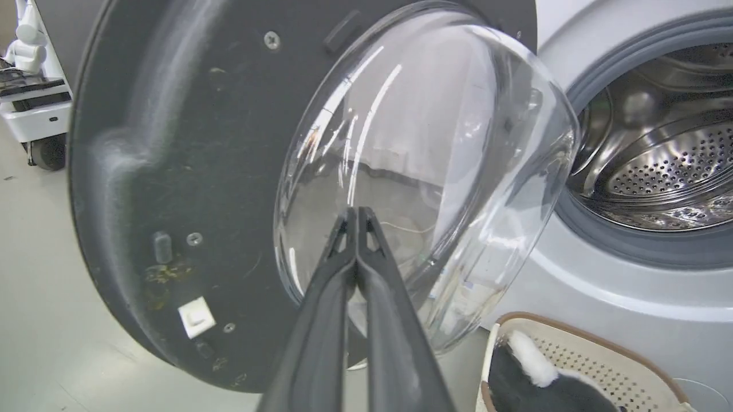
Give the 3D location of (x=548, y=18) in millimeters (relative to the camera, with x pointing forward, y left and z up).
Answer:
(339, -233, 229)

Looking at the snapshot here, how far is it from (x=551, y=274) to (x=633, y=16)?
39.5 cm

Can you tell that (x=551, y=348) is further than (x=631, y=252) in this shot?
Yes

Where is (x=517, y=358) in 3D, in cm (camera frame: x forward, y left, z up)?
(49.3, -27.9, -28.7)

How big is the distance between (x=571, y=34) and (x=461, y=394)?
0.639m

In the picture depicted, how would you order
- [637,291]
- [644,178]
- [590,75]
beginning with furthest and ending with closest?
[644,178], [637,291], [590,75]

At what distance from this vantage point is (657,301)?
1.354 feet

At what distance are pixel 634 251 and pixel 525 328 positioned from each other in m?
0.221

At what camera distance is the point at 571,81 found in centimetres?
36.8

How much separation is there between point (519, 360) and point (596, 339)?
0.464ft

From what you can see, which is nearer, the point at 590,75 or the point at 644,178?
the point at 590,75

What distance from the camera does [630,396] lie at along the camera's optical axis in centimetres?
45.4

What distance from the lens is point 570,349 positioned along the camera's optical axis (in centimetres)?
50.0

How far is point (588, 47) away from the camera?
34.3cm

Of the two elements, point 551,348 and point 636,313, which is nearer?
point 636,313

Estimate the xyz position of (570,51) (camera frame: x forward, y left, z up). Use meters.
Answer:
(0.355, -0.272, 0.195)

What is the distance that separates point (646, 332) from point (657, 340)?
0.77 inches

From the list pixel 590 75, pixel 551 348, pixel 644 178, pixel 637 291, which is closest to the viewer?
pixel 590 75

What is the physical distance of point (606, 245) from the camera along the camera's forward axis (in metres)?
0.431

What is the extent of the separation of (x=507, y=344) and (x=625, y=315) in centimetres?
19.8

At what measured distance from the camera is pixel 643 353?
445 mm

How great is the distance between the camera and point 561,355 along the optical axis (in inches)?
20.12

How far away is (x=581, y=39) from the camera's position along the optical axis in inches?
13.51
